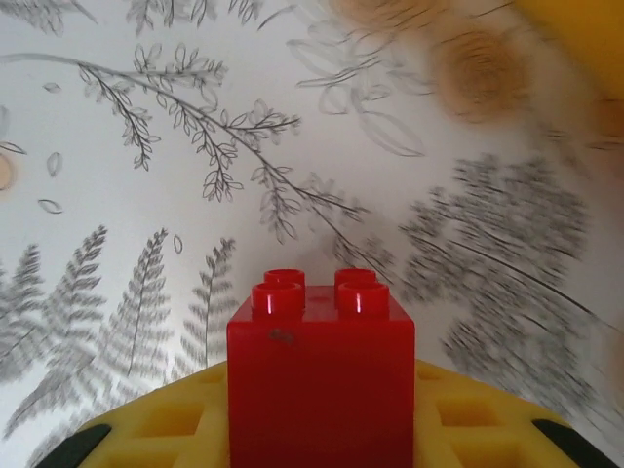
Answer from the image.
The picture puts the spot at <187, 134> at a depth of 11 cm.
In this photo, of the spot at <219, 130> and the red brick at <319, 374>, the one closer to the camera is the red brick at <319, 374>.
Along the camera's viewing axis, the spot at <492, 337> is 11 cm out.
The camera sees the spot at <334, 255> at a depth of 11 cm.
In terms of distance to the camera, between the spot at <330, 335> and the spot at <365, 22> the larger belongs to the spot at <365, 22>.
